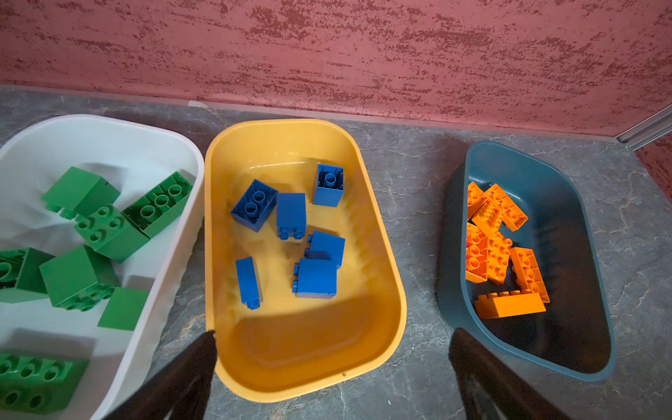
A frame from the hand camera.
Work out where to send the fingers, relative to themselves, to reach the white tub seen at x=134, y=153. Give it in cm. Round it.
left: 22 centimeters, then up: 2 centimeters, then forward: 20 centimeters
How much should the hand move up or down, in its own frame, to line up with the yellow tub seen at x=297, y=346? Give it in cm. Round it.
down: 13 centimeters
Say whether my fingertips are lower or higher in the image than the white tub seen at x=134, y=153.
lower
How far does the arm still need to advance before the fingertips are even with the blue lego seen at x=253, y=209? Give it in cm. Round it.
18 centimeters
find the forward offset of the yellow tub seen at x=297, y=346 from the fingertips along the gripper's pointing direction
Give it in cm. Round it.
9 centimeters
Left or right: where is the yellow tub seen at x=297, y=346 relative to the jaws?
left
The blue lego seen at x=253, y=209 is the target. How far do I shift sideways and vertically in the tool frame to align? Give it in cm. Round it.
left: 9 centimeters, then down: 4 centimeters
